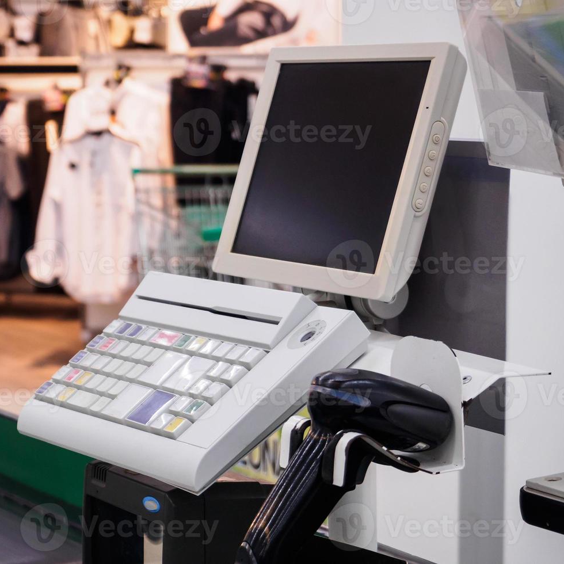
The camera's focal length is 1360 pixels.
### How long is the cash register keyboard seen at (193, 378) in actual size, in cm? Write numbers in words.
Thirty-three centimetres.

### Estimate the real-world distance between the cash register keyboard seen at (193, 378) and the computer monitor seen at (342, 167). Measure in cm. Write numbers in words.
Twenty-nine centimetres.

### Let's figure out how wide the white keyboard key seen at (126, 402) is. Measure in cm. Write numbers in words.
Two centimetres.

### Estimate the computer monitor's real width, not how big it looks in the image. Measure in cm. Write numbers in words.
Twenty-eight centimetres.

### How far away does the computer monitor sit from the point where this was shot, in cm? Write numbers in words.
One hundred thirty-eight centimetres.

